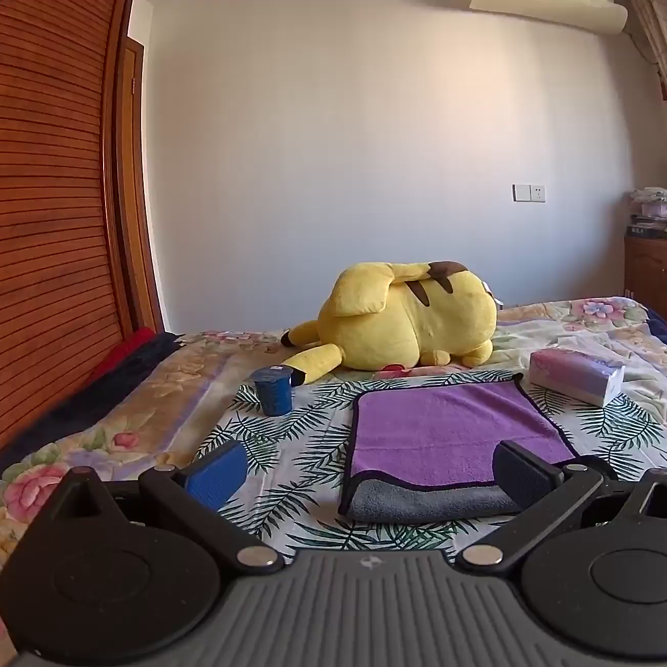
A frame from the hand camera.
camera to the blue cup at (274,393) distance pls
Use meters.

About 0.578 m.

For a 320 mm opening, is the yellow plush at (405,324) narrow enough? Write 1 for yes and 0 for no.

1

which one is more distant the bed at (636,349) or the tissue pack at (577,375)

Probably the bed.

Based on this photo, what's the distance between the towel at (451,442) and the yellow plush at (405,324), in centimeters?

The distance is about 34.6 cm.

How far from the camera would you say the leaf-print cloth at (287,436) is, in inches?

20.8 in from the camera.

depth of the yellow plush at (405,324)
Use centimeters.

Looks like 77.7 cm.

